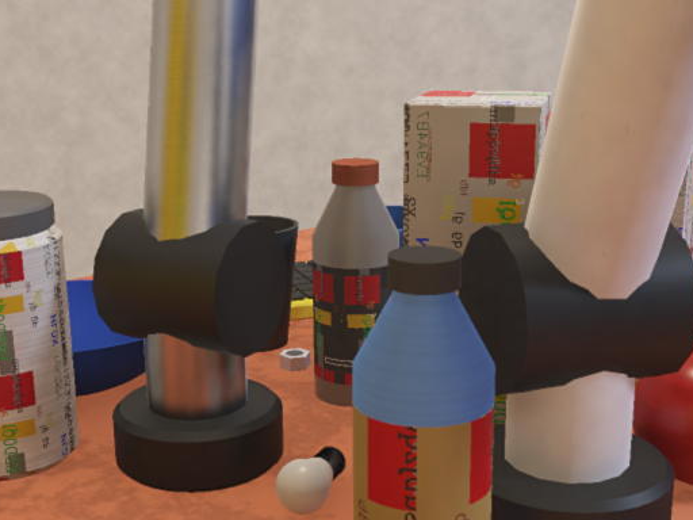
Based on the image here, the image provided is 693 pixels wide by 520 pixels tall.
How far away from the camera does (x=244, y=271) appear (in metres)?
0.56

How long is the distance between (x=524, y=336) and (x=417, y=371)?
0.07 m

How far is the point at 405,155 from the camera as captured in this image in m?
0.56

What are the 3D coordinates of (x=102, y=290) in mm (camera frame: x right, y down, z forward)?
(-131, 16, 571)

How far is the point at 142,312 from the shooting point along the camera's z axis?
564mm

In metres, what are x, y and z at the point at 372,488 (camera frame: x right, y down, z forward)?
(0.011, 0.094, 0.438)

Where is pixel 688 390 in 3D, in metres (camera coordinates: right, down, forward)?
(0.174, 0.066, 0.545)

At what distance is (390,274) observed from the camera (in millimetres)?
432

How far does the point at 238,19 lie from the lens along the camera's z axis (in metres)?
0.55

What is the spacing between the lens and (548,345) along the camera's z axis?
1.537 ft

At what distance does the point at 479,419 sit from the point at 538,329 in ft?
0.18

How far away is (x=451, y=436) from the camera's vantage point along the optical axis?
16.71 inches

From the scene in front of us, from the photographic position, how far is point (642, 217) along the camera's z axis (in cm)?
45.0

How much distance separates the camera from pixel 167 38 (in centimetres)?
55.2

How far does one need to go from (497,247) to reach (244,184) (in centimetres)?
15.4
